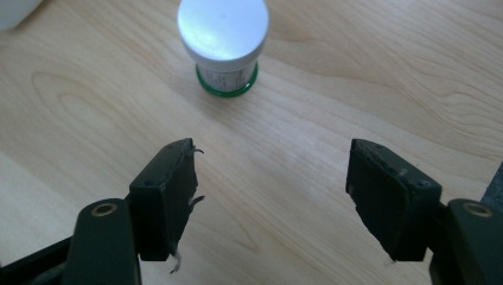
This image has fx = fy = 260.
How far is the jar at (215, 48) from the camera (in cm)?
11.5
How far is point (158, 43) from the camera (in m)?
0.164
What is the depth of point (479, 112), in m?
0.169
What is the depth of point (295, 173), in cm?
15.8
